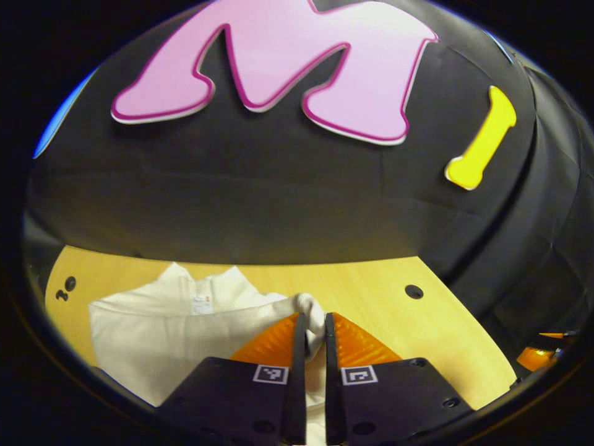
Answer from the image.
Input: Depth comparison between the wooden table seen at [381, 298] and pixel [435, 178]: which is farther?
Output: The wooden table seen at [381, 298].
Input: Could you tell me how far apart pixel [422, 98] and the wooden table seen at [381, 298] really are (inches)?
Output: 16 inches.
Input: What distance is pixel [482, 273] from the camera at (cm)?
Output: 44 centimeters.
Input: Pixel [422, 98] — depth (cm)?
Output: 17 centimeters.
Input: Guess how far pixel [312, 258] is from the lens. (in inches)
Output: 15 inches.
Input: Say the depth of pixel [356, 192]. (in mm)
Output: 270 millimeters.
